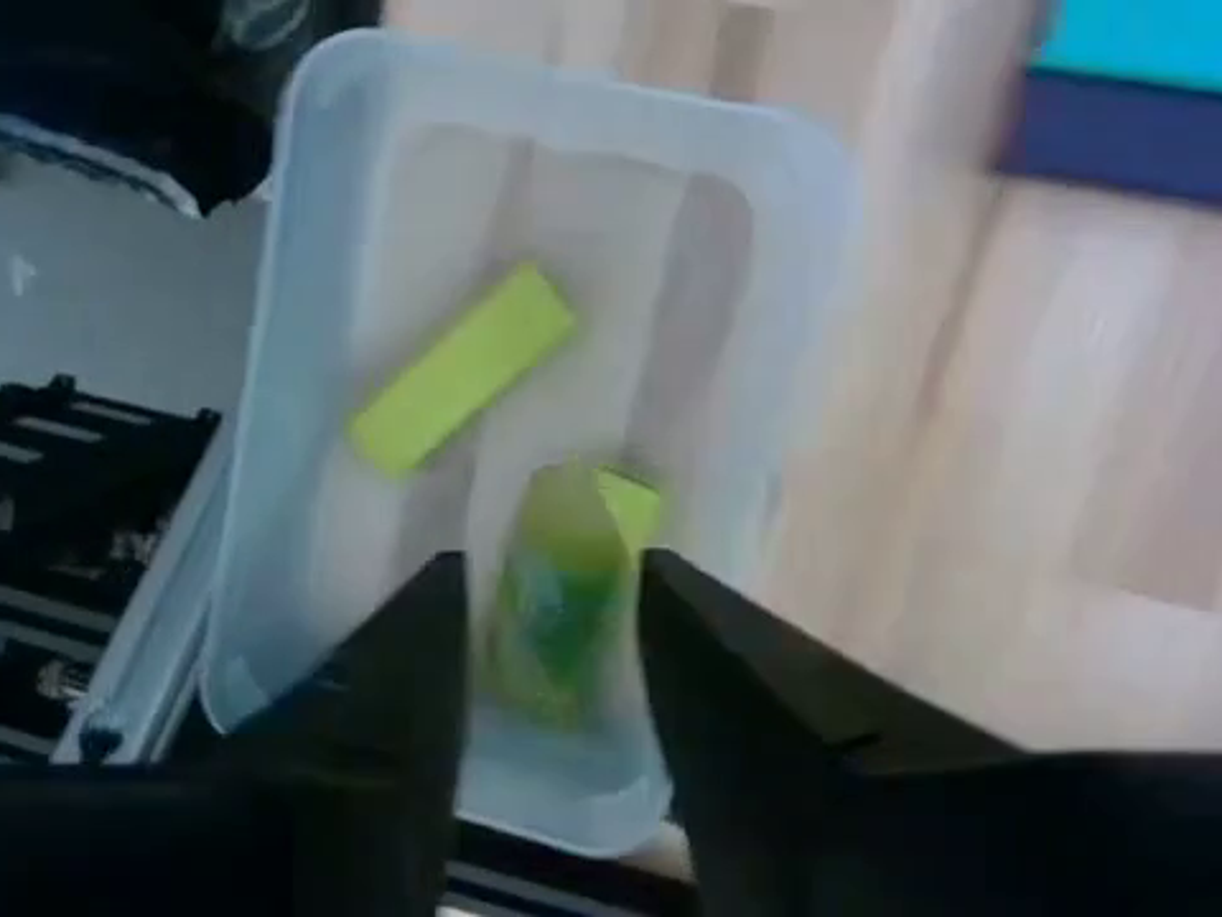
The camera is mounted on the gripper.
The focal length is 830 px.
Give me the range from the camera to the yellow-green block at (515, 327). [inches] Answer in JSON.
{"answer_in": 9.5}
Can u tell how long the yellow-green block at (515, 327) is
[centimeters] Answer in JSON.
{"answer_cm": 7.7}
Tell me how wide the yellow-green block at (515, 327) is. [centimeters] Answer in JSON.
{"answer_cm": 2.4}
